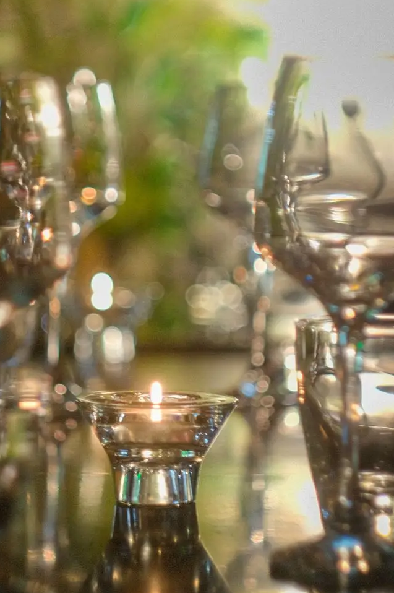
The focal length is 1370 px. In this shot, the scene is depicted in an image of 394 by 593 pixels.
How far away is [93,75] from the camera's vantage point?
122cm

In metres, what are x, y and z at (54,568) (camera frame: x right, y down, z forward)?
(-0.06, 0.12, 0.62)

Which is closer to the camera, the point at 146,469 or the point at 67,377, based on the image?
the point at 146,469

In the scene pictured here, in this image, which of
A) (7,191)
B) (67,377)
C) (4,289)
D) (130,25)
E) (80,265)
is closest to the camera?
(4,289)

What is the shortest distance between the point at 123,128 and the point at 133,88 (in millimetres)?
183

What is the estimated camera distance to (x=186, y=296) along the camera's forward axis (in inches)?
125

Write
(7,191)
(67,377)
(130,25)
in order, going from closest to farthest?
(7,191) → (67,377) → (130,25)

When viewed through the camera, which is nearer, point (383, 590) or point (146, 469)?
point (383, 590)

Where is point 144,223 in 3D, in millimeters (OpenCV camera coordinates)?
(-129, -178, 3372)

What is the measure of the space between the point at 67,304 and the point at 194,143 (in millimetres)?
2277

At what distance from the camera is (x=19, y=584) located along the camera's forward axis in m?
0.58

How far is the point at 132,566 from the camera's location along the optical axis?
0.63 meters

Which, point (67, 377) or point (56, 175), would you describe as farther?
point (67, 377)

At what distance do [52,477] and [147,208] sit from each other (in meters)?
2.52

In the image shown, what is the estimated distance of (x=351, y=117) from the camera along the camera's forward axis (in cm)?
71

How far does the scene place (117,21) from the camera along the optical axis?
12.0 feet

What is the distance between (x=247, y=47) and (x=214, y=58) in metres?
0.10

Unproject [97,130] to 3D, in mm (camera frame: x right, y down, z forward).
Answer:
(-86, -143, 1180)

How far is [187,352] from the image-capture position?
4.92 ft

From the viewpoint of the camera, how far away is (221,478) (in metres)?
0.86

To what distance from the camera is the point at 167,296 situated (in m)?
3.10

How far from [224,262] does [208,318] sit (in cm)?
154

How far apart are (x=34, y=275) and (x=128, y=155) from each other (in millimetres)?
2944
